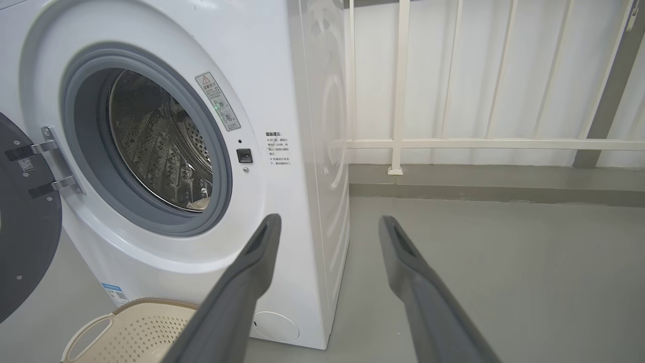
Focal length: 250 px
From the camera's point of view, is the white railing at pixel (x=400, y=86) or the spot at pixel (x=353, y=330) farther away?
Probably the white railing at pixel (x=400, y=86).
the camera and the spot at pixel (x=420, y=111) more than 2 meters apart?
No.
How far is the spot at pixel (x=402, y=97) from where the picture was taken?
It's 103.0 centimeters away.
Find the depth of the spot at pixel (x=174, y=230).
That's 48.5 centimeters.
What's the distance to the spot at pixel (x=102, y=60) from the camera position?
Roughly 35.0 centimeters from the viewpoint.
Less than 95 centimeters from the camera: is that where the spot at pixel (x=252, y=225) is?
Yes.
